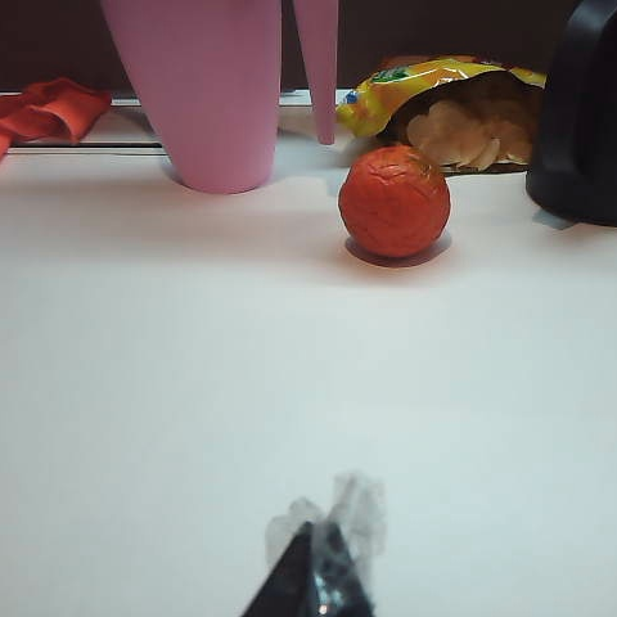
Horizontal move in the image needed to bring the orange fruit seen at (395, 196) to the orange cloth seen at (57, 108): left.
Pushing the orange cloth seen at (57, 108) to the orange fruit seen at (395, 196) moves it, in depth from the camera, closer
